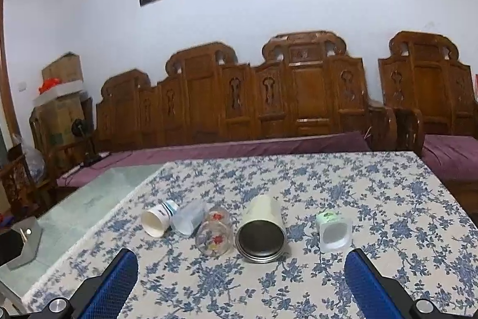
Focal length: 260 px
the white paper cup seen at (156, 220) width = 59 mm.
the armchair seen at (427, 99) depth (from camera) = 1200 mm.
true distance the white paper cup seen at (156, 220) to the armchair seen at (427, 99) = 1598 mm.
